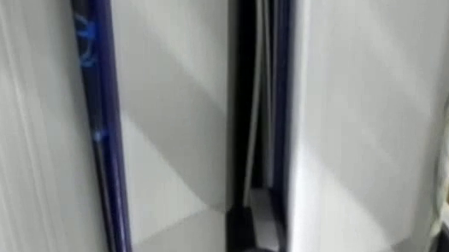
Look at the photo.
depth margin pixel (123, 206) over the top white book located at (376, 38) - 4 centimetres
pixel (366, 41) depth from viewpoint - 13 centimetres
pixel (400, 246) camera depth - 15 centimetres
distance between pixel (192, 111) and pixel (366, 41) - 5 centimetres
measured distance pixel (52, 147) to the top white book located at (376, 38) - 9 centimetres
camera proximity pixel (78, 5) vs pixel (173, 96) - pixel (78, 5)
